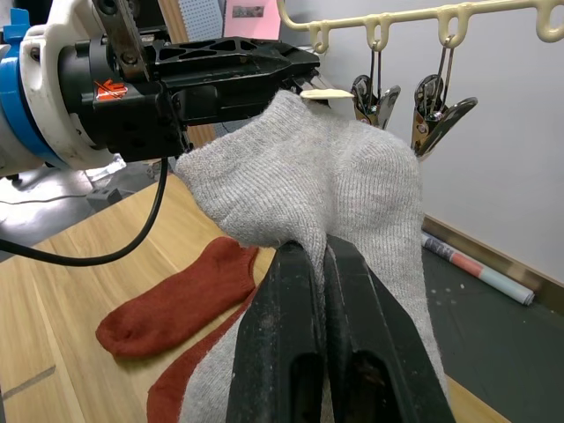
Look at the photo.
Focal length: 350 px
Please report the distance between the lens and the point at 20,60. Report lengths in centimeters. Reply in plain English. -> Approximately 13.5cm.
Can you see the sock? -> Yes.
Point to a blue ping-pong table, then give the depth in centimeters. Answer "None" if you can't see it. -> None
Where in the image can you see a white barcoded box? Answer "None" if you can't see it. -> None
